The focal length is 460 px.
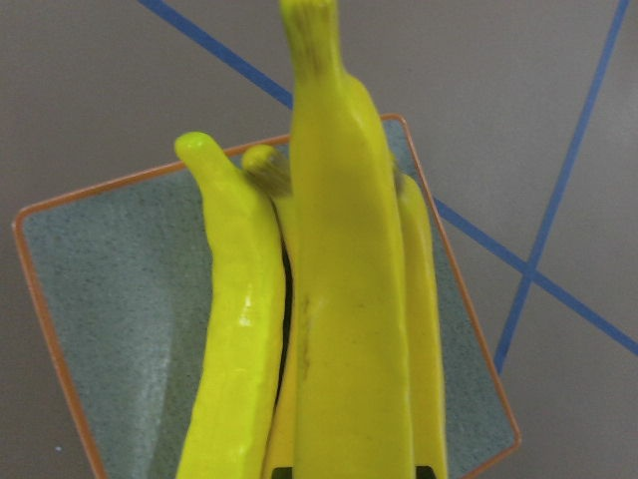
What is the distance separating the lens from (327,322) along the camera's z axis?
12.3 cm

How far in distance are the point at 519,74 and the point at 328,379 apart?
0.991 ft

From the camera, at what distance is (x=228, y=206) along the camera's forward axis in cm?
20.9

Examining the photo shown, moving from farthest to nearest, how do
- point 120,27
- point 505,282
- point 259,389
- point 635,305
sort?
point 635,305 > point 505,282 > point 120,27 > point 259,389

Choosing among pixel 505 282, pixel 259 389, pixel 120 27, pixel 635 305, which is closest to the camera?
pixel 259 389

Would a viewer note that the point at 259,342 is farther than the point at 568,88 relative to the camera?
No

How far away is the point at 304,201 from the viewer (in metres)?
0.13

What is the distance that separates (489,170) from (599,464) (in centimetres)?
21.3

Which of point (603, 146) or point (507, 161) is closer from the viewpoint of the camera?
point (507, 161)

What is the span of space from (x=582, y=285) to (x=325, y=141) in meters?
0.28

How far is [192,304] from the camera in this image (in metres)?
0.23

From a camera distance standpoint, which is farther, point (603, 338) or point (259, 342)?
point (603, 338)

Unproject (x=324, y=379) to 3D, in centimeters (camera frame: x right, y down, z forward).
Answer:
(0.1, 3.6, 12.1)

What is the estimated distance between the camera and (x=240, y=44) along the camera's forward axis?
287mm

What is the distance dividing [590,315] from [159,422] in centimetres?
29.0

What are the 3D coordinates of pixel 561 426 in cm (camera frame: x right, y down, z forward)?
(16.3, 12.4, 30.9)

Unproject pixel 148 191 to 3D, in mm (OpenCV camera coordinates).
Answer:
(-88, -26, 239)

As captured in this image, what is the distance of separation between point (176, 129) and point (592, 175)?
294mm

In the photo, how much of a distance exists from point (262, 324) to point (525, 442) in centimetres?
21.1

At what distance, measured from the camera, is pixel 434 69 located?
0.32 meters

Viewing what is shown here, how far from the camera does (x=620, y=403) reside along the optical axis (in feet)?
1.06

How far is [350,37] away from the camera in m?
0.30

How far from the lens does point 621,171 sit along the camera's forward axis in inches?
13.67
